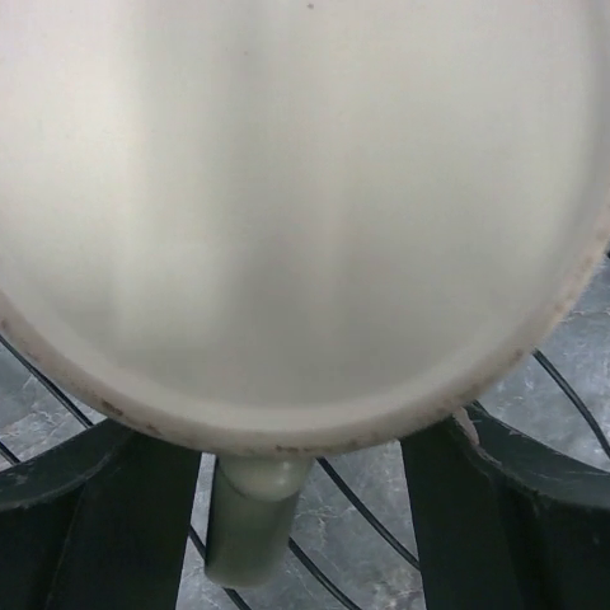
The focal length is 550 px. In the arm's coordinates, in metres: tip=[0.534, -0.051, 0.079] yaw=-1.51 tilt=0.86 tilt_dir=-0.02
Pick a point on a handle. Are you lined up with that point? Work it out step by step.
Handle: pixel (256, 482)
Going straight down, the gripper lands at: (300, 375)
Error right in the picture ≈ -0.013 m
Error up in the picture ≈ -0.012 m
Picture right, in the arm's axes = (cos(yaw), sin(yaw)) = (cos(-1.51), sin(-1.51)) = (0.061, -0.998)
Picture up, in the arm's axes = (-sin(yaw), cos(yaw)) = (0.998, 0.061)
Move = error right × picture right + error up × picture up = -0.013 × (0.061, -0.998) + (-0.012) × (0.998, 0.061) = (-0.013, 0.012) m
Target = tip + move = (0.534, -0.051) + (-0.013, 0.012) = (0.521, -0.039) m
Length of the move = √((-0.013)² + 0.012²) = 0.018 m
Lined up (within 0.02 m)? 0.018 < 0.02, so yes
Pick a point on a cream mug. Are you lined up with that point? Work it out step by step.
Cream mug: pixel (273, 197)
Going straight down, the gripper lands at: (300, 375)
Error right in the picture ≈ -0.009 m
Error up in the picture ≈ 0.036 m
Picture right, in the arm's axes = (cos(yaw), sin(yaw)) = (cos(-1.51), sin(-1.51)) = (0.061, -0.998)
Picture up, in the arm's axes = (-sin(yaw), cos(yaw)) = (0.998, 0.061)
Move = error right × picture right + error up × picture up = -0.009 × (0.061, -0.998) + 0.036 × (0.998, 0.061) = (0.035, 0.011) m
Target = tip + move = (0.534, -0.051) + (0.035, 0.011) = (0.569, -0.040) m
Length of the move = √(0.035² + 0.011²) = 0.037 m
Lined up (within 0.02 m)? 0.037 ≥ 0.02, so no
